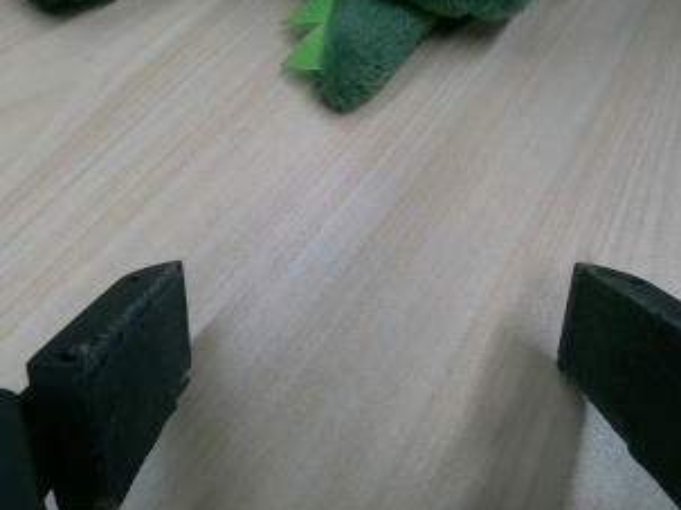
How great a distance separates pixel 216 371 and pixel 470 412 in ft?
0.17

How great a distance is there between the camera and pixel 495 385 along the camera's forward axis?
102 millimetres

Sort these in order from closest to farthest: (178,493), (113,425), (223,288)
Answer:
1. (113,425)
2. (178,493)
3. (223,288)

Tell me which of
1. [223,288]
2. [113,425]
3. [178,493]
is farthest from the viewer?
[223,288]

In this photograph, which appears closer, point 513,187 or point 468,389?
point 468,389

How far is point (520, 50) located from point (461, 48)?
18 mm

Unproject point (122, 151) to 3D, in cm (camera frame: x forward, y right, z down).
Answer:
(13.0, -5.8, -2.8)

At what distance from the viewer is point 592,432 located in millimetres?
97

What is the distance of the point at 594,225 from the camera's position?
0.12m

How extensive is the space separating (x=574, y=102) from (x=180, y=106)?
0.11 m

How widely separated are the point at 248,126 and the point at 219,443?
0.08 metres

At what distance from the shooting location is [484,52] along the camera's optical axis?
151 millimetres

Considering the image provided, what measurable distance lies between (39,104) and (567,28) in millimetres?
162

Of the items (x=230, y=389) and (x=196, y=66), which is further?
(x=196, y=66)

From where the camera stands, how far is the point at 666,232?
12.0 centimetres

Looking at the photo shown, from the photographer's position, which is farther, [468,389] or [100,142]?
[100,142]

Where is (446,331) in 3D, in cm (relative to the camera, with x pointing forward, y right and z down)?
(10.7, 2.3, 1.7)

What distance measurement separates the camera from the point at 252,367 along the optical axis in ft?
0.34

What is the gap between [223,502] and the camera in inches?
3.55

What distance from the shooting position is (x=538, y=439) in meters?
0.10

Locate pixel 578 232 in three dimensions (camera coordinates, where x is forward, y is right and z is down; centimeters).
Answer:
(12.0, 5.8, -0.5)

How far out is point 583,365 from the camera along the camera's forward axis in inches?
3.62

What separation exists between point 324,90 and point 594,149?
0.07 metres
